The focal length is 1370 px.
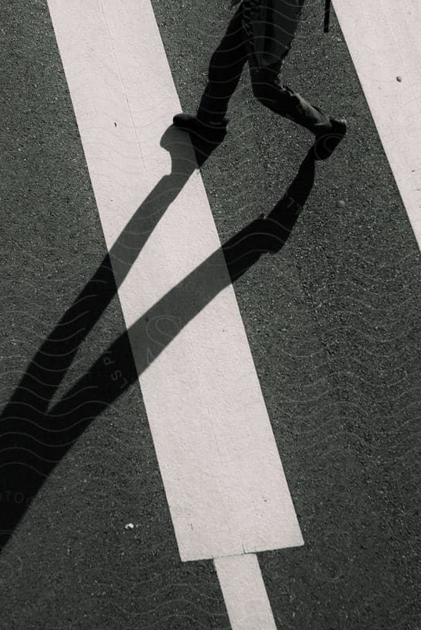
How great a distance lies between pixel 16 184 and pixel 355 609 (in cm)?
292

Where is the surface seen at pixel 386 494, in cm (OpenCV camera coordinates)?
(89, 91, 695)

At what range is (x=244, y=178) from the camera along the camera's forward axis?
7.76m

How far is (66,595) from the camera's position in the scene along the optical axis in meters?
6.54

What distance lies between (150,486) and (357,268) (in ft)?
5.68

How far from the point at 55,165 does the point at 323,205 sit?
1528 mm

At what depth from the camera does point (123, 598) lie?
6.55m

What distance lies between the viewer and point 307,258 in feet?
24.8

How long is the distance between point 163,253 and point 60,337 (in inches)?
29.8

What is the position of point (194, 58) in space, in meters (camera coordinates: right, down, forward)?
(-0.10, -1.52, 8.06)

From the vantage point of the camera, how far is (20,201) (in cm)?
751

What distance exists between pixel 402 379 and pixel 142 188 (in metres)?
1.79

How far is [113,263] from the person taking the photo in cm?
738

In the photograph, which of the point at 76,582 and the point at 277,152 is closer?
the point at 76,582

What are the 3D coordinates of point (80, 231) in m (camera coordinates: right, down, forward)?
(-0.70, -0.46, 7.45)

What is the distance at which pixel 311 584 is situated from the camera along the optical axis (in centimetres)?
669

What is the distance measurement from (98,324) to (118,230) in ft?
1.95

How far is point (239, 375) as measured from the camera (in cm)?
715

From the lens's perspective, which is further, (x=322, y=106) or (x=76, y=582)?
(x=322, y=106)

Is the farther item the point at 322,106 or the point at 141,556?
the point at 322,106

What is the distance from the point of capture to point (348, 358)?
7283mm
